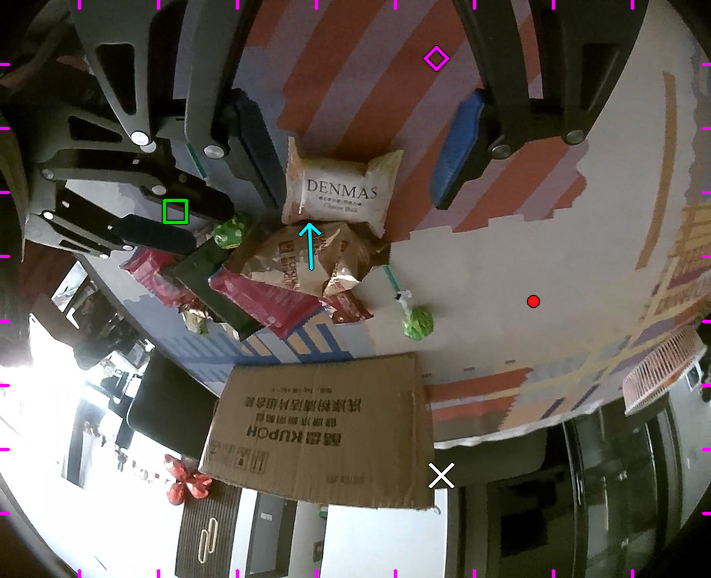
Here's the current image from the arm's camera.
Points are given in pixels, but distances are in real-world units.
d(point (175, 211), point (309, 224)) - 4.6 in
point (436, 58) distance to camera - 3.9 in
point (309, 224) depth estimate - 5.5 in
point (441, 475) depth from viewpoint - 23.7 in
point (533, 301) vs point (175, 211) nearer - Point (175, 211)
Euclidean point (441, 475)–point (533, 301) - 26.9 in
